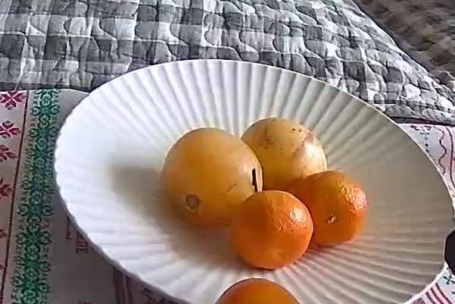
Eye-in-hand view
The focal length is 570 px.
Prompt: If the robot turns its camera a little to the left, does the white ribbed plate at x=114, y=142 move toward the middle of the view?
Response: yes

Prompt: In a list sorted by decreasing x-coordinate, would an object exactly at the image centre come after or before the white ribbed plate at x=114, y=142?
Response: before

